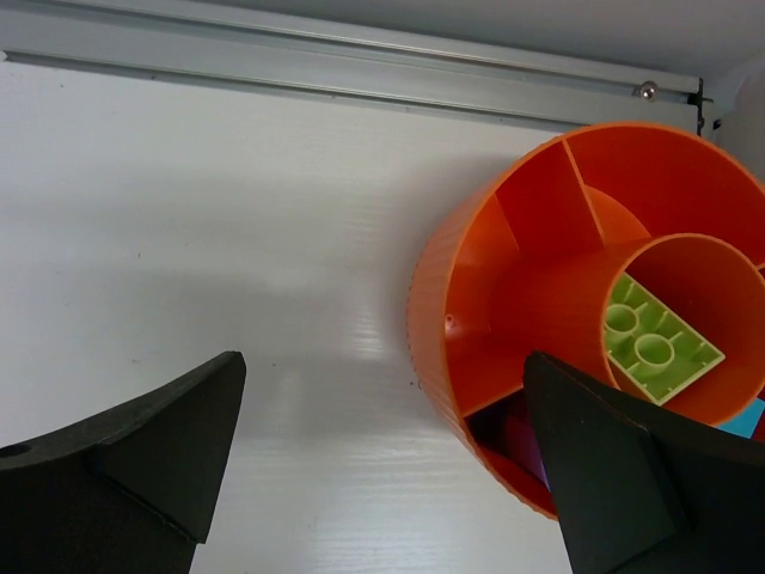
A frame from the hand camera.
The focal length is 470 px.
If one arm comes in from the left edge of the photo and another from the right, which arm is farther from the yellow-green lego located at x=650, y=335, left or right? left
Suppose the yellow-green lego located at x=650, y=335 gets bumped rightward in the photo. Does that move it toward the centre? no
